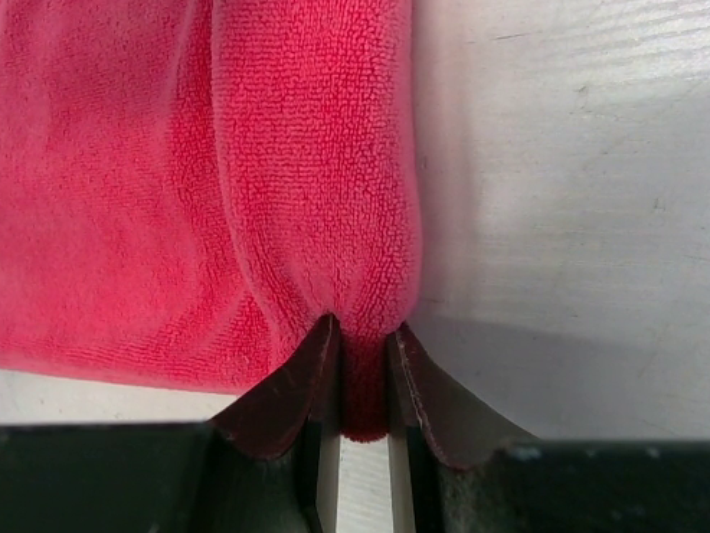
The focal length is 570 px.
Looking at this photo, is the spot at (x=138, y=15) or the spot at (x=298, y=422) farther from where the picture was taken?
spot at (x=138, y=15)

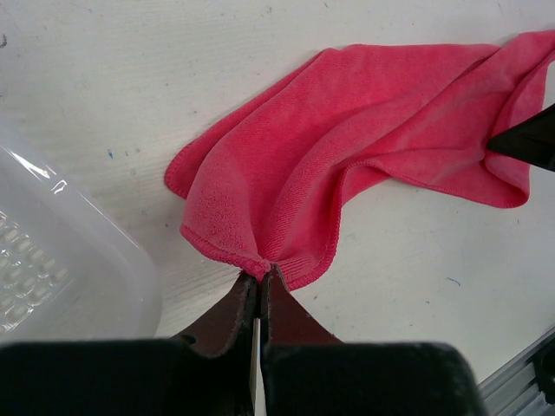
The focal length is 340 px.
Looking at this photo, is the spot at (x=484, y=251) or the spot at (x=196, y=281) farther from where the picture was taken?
spot at (x=484, y=251)

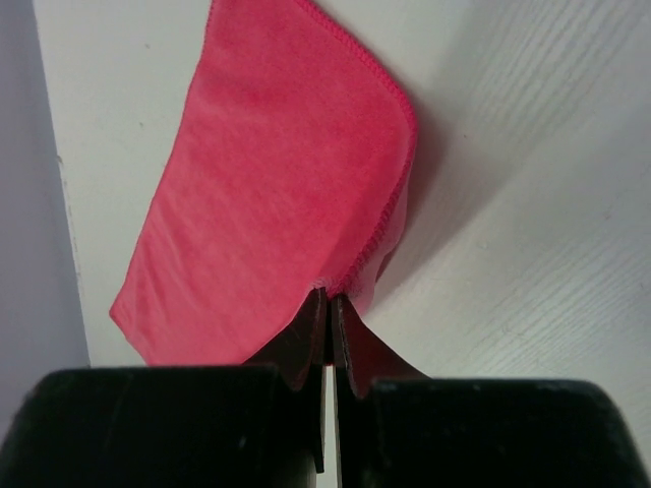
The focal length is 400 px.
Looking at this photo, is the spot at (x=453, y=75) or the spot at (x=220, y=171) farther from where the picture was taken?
spot at (x=220, y=171)

